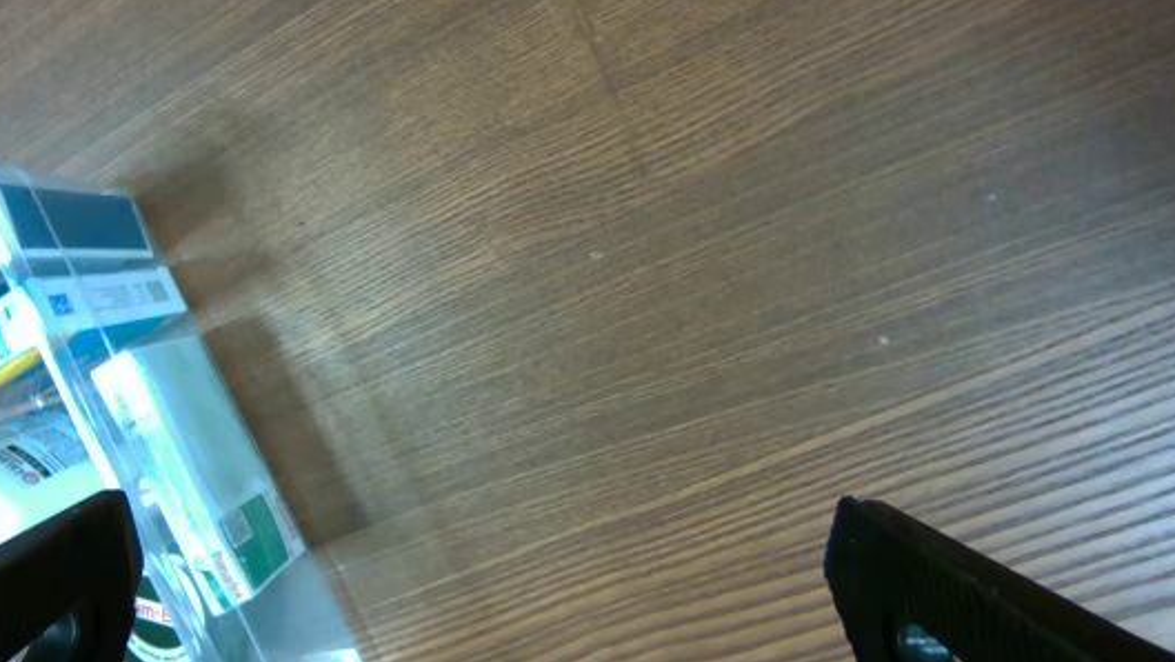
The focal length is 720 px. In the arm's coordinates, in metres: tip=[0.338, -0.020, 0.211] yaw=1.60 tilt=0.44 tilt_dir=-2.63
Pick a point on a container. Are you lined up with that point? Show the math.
Container: at (234, 569)
Going straight down, the gripper lands at: (613, 323)
Error right in the image ≈ -0.154 m
Error up in the image ≈ -0.104 m
Image right, in the arm's axes = (cos(yaw), sin(yaw)) = (cos(1.60), sin(1.60)) = (-0.029, 1.000)
Image up, in the arm's axes = (-sin(yaw), cos(yaw)) = (-1.000, -0.029)
Move = error right × image right + error up × image up = -0.154 × (-0.029, 1.000) + (-0.104) × (-1.000, -0.029) = (0.108, -0.151) m
New position = tip + move = (0.338, -0.020) + (0.108, -0.151) = (0.446, -0.171) m
Distance to move = √(0.108² + (-0.151)²) = 0.186 m
Lined up (within 0.02 m)? 0.186 ≥ 0.02, so no
